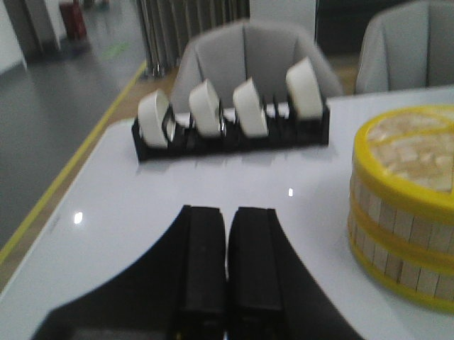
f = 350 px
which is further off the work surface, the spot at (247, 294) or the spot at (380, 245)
The spot at (247, 294)
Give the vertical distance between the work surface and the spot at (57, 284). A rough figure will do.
About 0 inches
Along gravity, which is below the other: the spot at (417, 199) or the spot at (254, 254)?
The spot at (417, 199)
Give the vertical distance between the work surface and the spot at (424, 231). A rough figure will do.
About 4 inches
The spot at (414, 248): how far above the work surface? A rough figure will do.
About 3 inches
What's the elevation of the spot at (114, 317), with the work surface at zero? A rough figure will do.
About 12 inches
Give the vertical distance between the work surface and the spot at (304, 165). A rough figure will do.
About 0 inches
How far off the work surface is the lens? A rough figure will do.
About 14 inches
